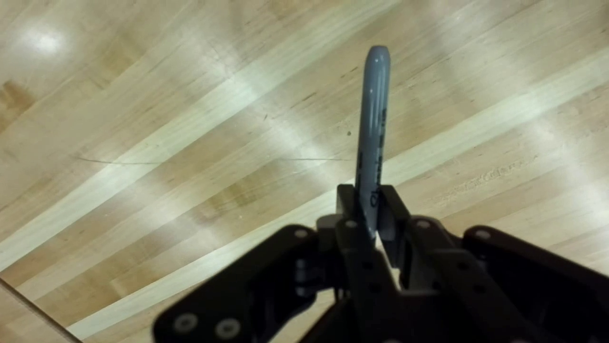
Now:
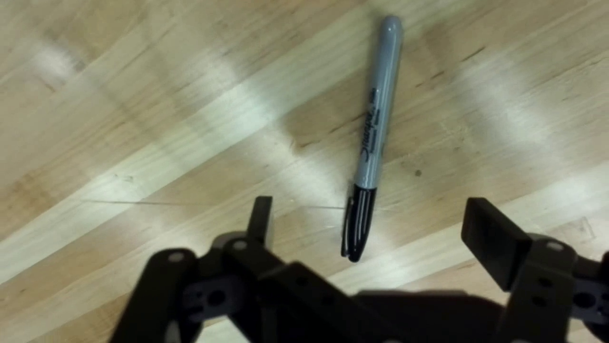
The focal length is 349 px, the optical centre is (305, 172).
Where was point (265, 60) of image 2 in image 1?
[244, 63]
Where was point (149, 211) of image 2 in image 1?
[171, 168]
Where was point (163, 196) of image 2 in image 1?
[180, 157]
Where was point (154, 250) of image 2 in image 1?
[176, 195]
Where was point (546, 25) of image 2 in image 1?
[417, 36]
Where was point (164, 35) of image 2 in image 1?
[176, 48]
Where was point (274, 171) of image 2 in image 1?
[256, 135]
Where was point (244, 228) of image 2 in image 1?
[238, 177]
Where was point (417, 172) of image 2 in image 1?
[348, 133]
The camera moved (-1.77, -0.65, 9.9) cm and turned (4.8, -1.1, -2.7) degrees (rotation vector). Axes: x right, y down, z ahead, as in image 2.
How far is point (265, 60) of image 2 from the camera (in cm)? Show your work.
In image 1: (244, 63)
Lens distortion: small
Corrected for the turn = (244, 63) rotated by (-4.8, 1.1, 2.7) degrees = (257, 92)
Parallax in y = 92 - 60 = 32 px
Pixels from centre = 92 - 172 = -80 px
Depth = (focal length × move down - pixels from centre × move ahead) / parallax = (349 × (-0.65) - (-80) × 9.9) / 32 = (-226.85 - (-792)) / 32 = 565.15 / 32 = 17.7 cm
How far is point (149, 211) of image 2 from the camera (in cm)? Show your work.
In image 1: (171, 168)
Lens distortion: small
Corrected for the turn = (171, 168) rotated by (-4.8, 1.1, 2.7) degrees = (178, 191)
Parallax in x = 178 - 149 = 29 px
Pixels from centre = 178 - 305 = -127 px
Depth = (focal length × move right - pixels from centre × move ahead) / parallax = (349 × (-1.77) - (-127) × 9.9) / 29 = (-617.73 - (-1257.3)) / 29 = 639.57 / 29 = 22.1 cm
